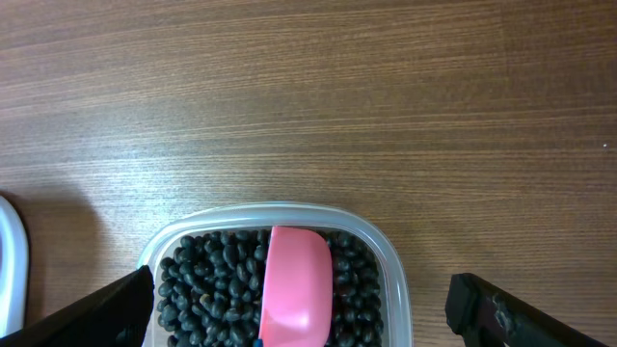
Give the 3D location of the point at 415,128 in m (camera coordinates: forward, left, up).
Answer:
(0.238, -0.084, 0.034)

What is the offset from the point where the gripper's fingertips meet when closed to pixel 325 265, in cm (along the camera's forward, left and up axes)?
(6.9, -1.1, -1.4)

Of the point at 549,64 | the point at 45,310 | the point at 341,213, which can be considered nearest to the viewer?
the point at 341,213

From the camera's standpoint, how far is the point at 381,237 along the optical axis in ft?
0.54

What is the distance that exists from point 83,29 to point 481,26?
381mm

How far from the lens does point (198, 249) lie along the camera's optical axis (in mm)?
197

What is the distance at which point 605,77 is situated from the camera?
0.703ft

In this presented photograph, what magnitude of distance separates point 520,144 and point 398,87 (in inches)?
3.76

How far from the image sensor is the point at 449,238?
0.22m

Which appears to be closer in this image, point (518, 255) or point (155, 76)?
point (518, 255)

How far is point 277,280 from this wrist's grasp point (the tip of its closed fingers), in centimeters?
6.4

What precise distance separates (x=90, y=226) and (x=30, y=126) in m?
0.14

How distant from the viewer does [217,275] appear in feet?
0.63

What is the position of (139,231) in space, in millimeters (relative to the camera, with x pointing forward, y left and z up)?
(278, 148, -53)

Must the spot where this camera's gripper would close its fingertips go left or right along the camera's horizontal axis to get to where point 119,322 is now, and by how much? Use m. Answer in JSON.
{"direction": "left", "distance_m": 0.047}

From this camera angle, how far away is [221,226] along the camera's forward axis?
189 millimetres

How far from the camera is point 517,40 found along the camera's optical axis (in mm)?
230

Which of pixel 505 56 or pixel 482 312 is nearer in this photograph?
pixel 482 312

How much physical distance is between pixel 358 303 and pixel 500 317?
12.7cm

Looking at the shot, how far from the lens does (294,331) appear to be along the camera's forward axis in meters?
0.15

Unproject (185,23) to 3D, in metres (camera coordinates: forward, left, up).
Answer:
(0.298, 0.115, 0.143)

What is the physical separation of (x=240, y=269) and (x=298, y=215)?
0.172ft

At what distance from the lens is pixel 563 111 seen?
21.7cm

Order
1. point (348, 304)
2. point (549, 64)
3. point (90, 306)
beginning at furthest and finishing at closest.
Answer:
point (549, 64) → point (348, 304) → point (90, 306)

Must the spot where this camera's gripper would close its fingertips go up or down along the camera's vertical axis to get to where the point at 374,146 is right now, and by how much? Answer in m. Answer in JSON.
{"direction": "up", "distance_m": 0.056}

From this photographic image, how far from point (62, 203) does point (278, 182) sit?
0.22 m

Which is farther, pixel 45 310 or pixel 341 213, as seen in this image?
pixel 45 310
